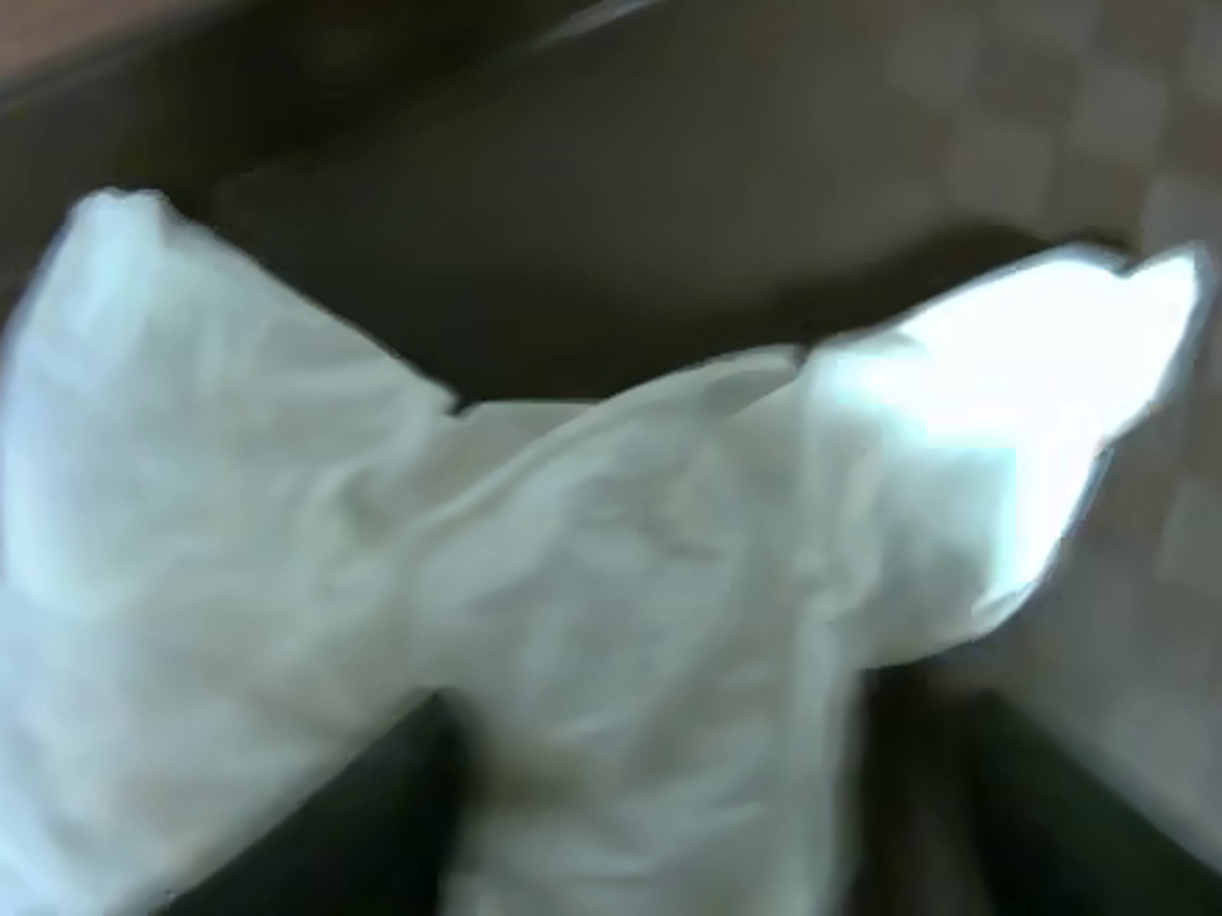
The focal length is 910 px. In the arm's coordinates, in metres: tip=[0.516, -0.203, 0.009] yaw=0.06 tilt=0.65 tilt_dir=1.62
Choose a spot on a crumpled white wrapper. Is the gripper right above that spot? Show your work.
Crumpled white wrapper: at (541, 555)
Spot straight below the gripper: (702, 732)
Gap right in the image ≈ -0.018 m
Gap up in the image ≈ 0.019 m
Image right, in the arm's axes = (cos(yaw), sin(yaw)) = (cos(0.06), sin(0.06)) = (0.998, 0.060)
Image up, in the arm's axes = (-sin(yaw), cos(yaw)) = (-0.060, 0.998)
Move = gap right × image right + gap up × image up = -0.018 × (0.998, 0.060) + 0.019 × (-0.060, 0.998) = (-0.019, 0.018) m
Goal = tip + move = (0.516, -0.203) + (-0.019, 0.018) = (0.497, -0.185) m
Distance to move = √((-0.019)² + 0.018²) = 0.026 m
Lined up (within 0.02 m)? 0.026 ≥ 0.02, so no
